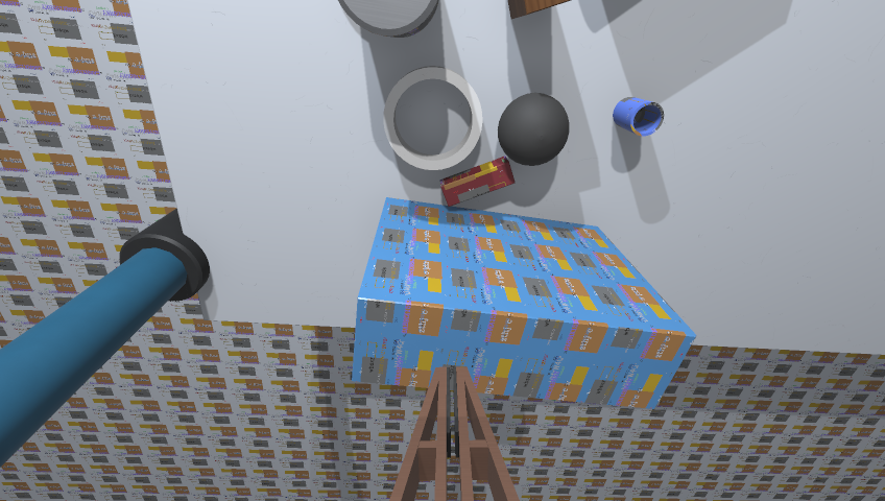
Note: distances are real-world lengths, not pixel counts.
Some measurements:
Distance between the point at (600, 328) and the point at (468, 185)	197 mm
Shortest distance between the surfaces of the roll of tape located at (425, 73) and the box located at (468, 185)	16 mm
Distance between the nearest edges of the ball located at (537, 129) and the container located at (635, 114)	56 mm
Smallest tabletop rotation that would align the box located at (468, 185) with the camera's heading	73 degrees
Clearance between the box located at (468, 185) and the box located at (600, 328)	7 mm
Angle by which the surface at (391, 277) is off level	90 degrees
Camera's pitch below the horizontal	62 degrees
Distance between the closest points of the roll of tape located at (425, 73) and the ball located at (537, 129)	16 mm
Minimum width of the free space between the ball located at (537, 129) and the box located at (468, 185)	6 mm
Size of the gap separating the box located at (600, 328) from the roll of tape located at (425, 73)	44 mm
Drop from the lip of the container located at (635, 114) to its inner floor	37 mm
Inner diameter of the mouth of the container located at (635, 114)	26 mm
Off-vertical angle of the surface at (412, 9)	90 degrees
